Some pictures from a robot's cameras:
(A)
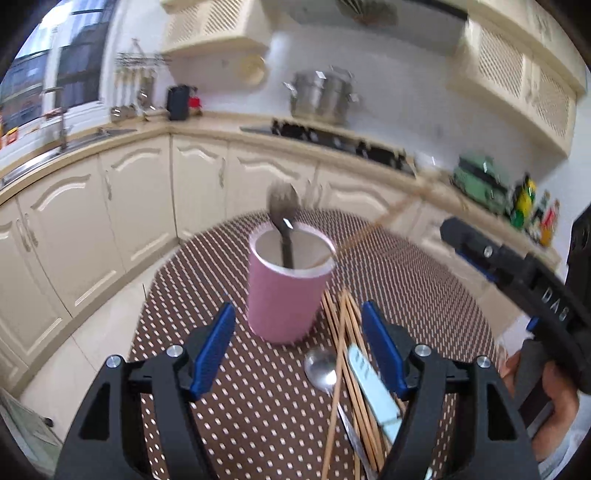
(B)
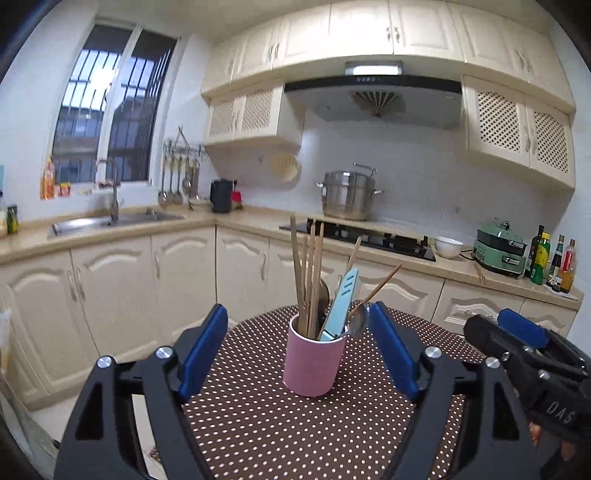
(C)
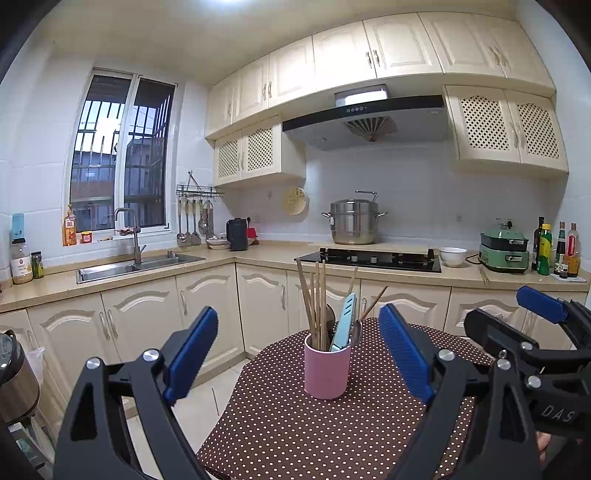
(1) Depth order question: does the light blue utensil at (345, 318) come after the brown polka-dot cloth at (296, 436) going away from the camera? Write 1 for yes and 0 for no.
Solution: 1
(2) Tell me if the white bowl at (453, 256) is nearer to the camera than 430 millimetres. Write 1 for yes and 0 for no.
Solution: 0
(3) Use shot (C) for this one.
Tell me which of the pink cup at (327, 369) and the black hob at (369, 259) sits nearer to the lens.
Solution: pink cup
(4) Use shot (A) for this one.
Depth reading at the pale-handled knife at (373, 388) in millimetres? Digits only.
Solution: 193
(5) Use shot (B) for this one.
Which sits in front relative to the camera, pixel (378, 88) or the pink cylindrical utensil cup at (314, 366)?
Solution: pink cylindrical utensil cup at (314, 366)
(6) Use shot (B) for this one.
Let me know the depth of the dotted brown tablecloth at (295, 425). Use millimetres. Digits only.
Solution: 226
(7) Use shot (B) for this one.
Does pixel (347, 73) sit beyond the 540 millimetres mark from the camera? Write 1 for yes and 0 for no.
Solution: 1
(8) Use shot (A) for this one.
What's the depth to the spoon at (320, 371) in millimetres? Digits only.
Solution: 207
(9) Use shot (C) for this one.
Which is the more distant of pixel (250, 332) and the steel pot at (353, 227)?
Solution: pixel (250, 332)
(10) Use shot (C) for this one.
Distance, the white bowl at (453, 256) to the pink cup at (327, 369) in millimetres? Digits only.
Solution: 872
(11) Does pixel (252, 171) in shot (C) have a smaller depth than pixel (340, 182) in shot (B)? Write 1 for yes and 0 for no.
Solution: 0
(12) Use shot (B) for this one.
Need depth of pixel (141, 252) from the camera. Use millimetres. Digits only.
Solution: 875
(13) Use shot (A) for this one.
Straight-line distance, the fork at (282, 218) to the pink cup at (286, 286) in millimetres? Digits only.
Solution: 77
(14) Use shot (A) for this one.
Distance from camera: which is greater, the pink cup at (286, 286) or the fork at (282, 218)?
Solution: fork
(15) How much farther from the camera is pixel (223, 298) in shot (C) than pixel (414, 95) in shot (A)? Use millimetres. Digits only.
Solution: 414
